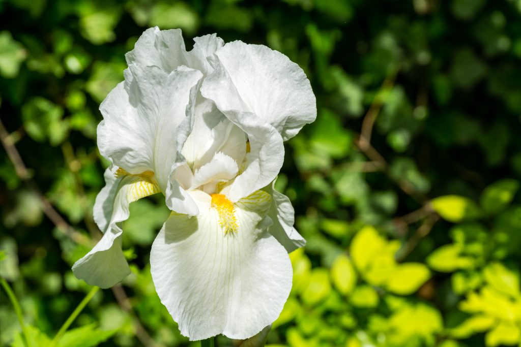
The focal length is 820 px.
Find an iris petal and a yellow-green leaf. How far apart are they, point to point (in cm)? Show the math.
Iris petal: pixel (221, 272), depth ≈ 33.7 cm
Yellow-green leaf: pixel (449, 259), depth ≈ 57.3 cm
Difference across the image ≈ 14.8 cm
Depth difference = 57.3 − 33.7 = 23.6 cm
Distance = √(difference across the image² + depth difference²) = √(14.8² + 23.6²) = 27.9 cm
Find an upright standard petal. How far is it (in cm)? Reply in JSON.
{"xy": [150, 125], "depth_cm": 34.1}
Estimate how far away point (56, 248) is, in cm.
58.7
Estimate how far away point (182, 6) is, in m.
0.563
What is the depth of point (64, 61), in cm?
55.4
